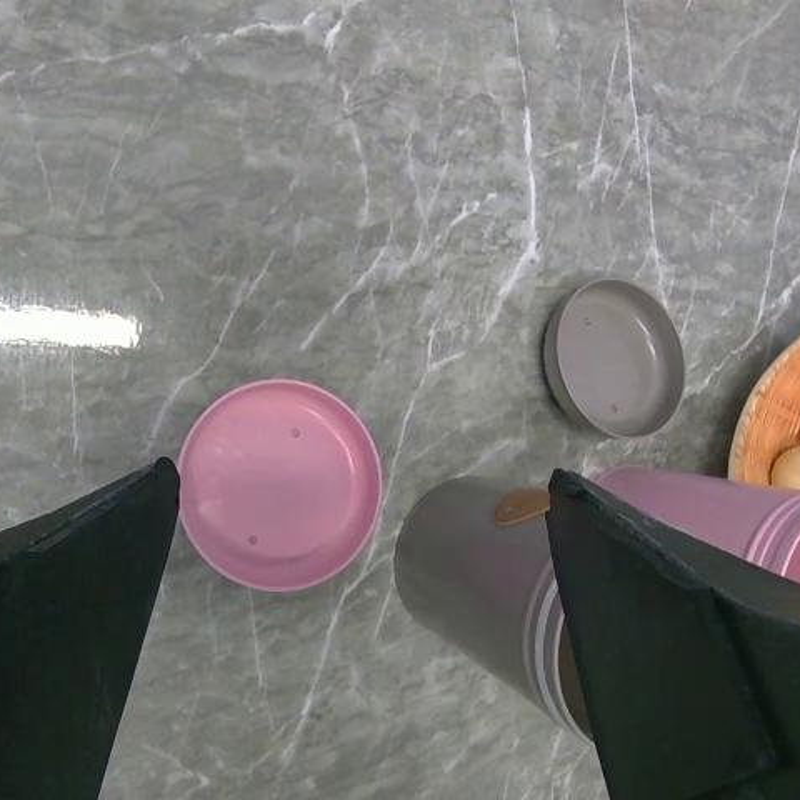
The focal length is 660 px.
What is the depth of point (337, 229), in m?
0.386
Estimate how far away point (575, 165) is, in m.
0.455
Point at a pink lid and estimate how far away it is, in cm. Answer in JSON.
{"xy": [279, 459], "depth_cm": 36.7}
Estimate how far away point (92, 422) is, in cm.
33.6
